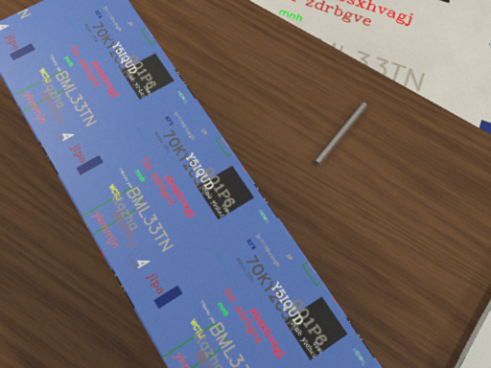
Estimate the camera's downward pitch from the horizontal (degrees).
70
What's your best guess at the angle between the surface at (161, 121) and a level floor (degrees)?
0
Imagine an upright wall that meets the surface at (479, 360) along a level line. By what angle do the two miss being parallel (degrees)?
90
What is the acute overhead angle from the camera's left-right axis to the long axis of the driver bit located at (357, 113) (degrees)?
51
